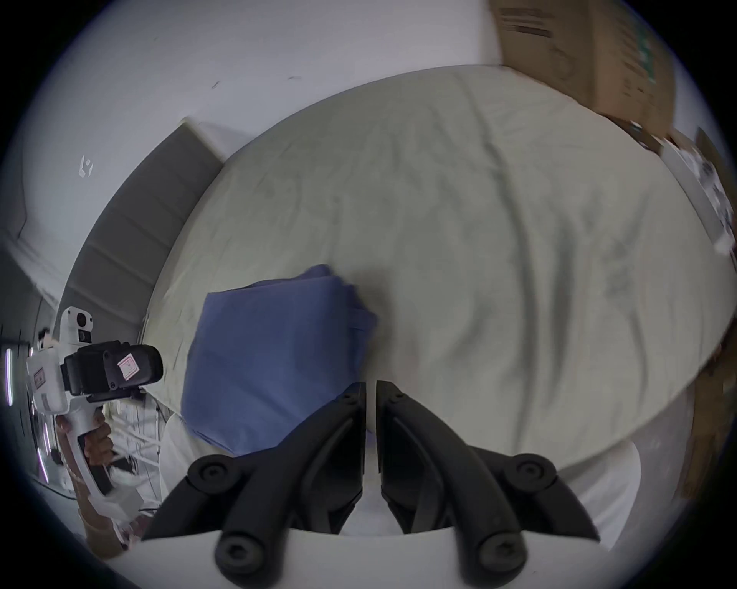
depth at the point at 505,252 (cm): 16
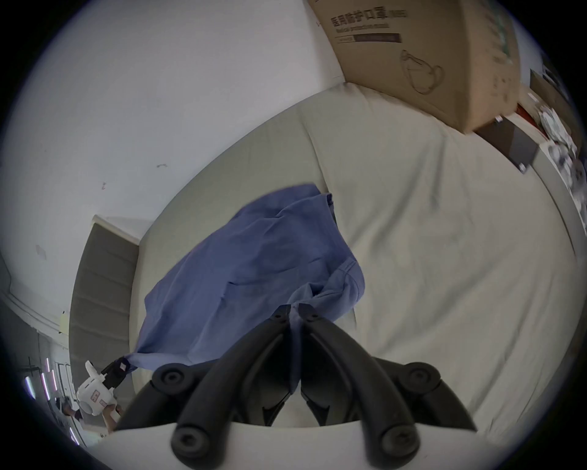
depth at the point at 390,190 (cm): 26
